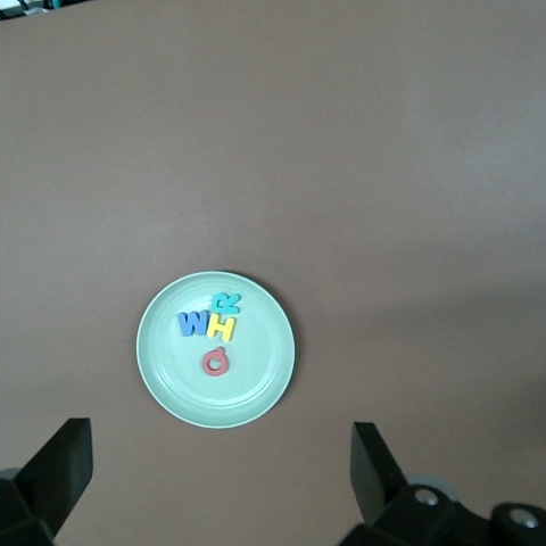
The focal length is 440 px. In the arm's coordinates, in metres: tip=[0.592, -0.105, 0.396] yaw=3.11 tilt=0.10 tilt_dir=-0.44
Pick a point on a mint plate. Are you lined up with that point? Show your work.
Mint plate: pixel (168, 377)
Where the gripper would land: (272, 312)
Gap right in the image ≈ -0.138 m
Gap up in the image ≈ -0.085 m
Image right, in the arm's axes = (cos(yaw), sin(yaw)) = (cos(3.11), sin(3.11)) = (-1.000, 0.032)
Image up, in the arm's axes = (-sin(yaw), cos(yaw)) = (-0.032, -1.000)
Move = gap right · image right + gap up · image up = -0.138 · (-1.000, 0.032) + (-0.085) · (-0.032, -1.000) = (0.141, 0.081) m
Target = tip + move = (0.592, -0.105) + (0.141, 0.081) = (0.733, -0.024) m
Length of the move = √(0.141² + 0.081²) = 0.163 m
Lined up (within 0.02 m)? 0.163 ≥ 0.02, so no
